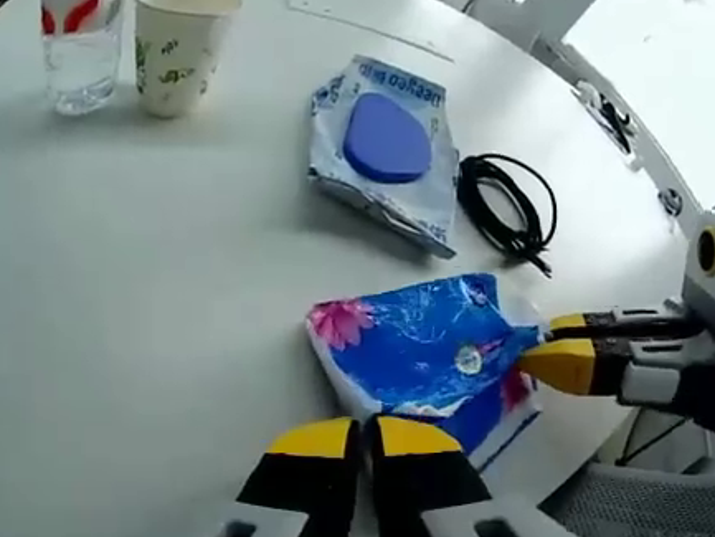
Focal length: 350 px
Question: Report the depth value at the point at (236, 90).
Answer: 23.4 centimetres

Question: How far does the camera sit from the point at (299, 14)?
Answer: 36.1 centimetres

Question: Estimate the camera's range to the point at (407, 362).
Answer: 14.7 centimetres

